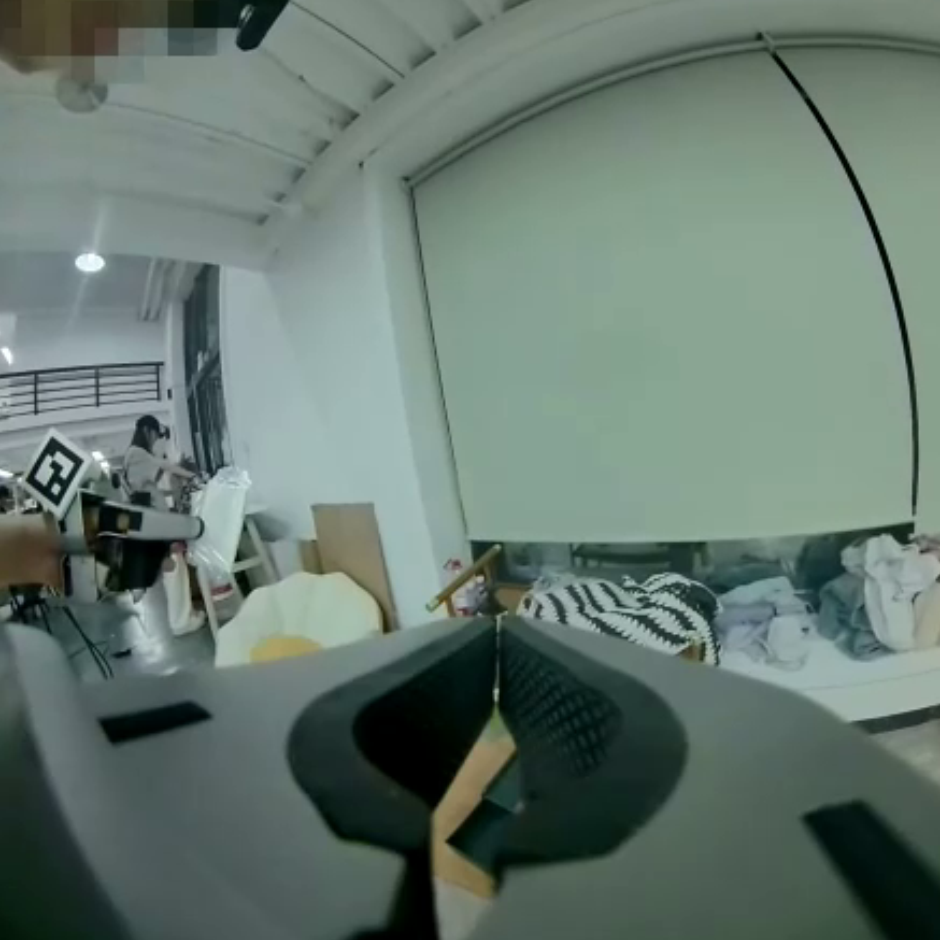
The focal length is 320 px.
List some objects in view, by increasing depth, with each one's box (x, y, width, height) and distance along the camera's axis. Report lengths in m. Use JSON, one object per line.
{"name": "black and white striped cloth", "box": [518, 574, 203, 91], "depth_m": 0.657}
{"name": "gray cloth", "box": [714, 602, 63, 48], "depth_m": 0.899}
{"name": "white roller blind", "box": [415, 56, 495, 486], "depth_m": 0.950}

